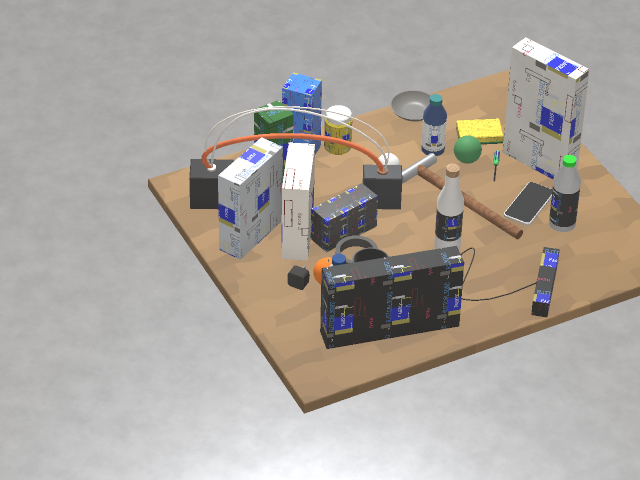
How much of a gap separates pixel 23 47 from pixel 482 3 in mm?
1458

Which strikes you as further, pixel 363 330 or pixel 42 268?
pixel 42 268

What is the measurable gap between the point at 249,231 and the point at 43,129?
1750mm

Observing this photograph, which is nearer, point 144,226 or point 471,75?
point 144,226

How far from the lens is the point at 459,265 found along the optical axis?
4.824 meters

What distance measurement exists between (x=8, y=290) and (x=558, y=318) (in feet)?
5.907

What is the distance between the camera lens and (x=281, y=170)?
5096mm

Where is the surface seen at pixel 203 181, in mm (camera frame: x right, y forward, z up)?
(-267, 5172, 134)

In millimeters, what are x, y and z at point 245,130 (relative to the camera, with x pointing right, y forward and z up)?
(-221, 6685, 324)

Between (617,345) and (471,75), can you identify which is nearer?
(617,345)

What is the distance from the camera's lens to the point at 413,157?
538.3 cm

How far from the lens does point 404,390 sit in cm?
588.6

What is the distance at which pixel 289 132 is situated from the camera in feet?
17.090

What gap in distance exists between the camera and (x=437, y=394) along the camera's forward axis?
5877mm

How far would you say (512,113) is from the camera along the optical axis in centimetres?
530.7

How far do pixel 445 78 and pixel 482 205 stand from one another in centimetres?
172.5

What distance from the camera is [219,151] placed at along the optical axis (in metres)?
6.610
